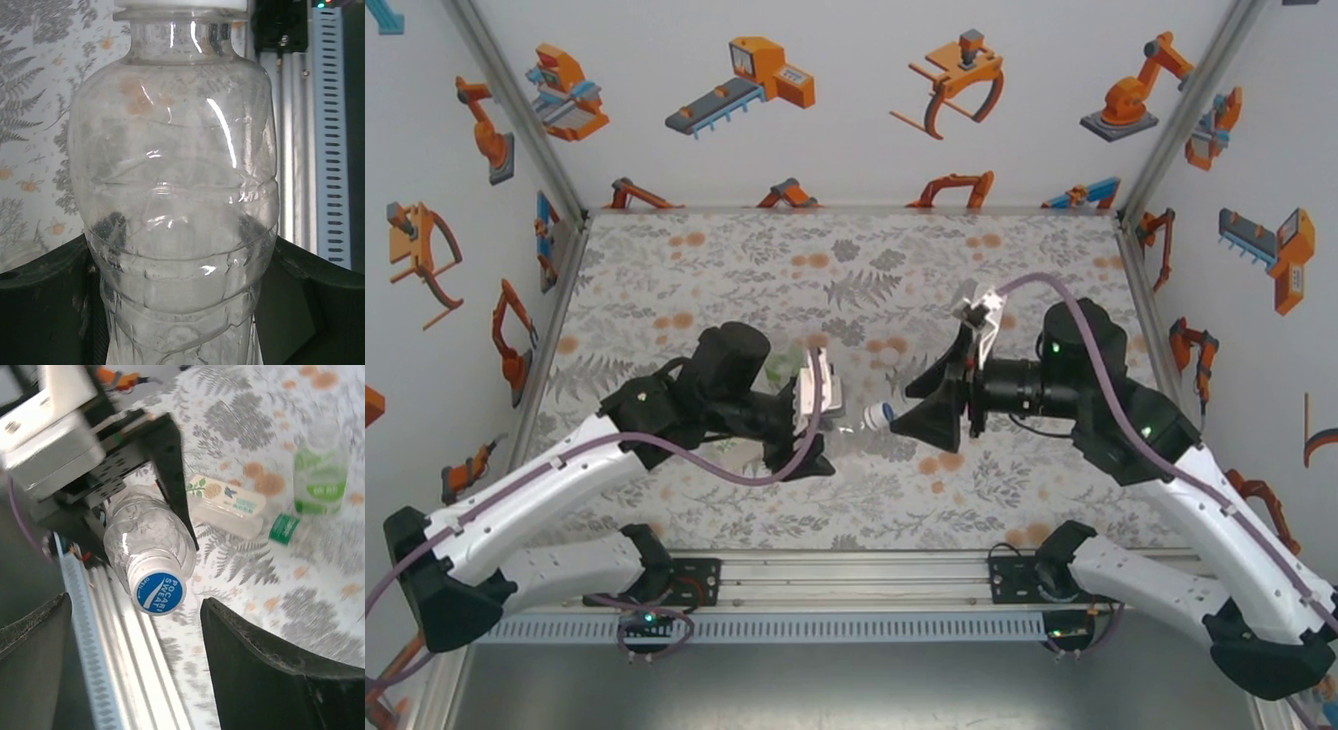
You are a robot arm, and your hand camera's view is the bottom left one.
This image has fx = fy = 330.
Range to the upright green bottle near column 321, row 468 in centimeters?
36.4 cm
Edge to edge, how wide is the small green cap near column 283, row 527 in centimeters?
2.7 cm
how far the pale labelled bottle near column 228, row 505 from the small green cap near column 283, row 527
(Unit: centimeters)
7.9 cm
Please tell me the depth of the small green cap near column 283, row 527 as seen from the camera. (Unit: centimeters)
43.1 cm
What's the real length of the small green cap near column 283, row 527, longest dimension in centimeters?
3.9 cm
